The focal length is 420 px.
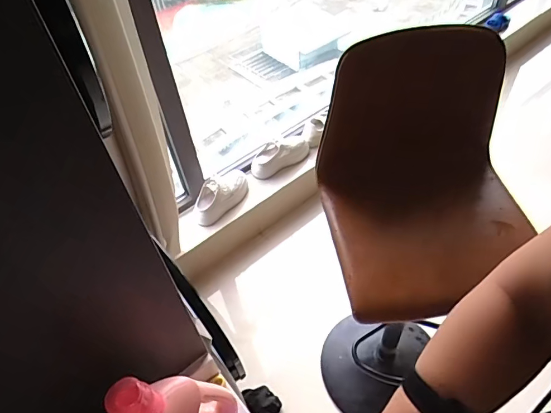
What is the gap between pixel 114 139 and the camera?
1013 mm

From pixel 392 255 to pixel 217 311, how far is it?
1.44 meters

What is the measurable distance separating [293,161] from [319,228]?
0.35 metres

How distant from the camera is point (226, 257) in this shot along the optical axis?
1734 mm

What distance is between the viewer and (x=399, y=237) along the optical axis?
78.8 cm

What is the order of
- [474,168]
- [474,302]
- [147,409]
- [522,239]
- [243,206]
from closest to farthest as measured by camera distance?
[474,302], [147,409], [522,239], [474,168], [243,206]

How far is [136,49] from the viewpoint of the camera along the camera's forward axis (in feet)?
2.93

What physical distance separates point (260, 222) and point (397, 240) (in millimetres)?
940

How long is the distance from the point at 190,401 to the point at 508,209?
0.67 metres

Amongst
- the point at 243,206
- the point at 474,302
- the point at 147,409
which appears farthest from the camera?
the point at 243,206

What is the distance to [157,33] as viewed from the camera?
3.716 ft

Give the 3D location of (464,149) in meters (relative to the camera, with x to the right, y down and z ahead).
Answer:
(0.401, -0.121, 0.888)

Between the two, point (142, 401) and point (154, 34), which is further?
point (154, 34)

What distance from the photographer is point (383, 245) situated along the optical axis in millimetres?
770

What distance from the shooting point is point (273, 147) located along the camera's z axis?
1717 millimetres

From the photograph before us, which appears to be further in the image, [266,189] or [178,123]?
[266,189]

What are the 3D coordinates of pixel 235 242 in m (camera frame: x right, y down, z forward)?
(-0.161, 0.146, 1.697)

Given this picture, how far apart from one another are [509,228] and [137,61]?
32.14 inches

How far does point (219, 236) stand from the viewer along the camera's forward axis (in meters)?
1.64

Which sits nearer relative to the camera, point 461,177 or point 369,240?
point 369,240

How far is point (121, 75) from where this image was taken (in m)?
0.91

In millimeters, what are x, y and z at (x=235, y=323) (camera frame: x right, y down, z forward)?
(-207, 601, 2150)

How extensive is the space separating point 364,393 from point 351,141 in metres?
0.82
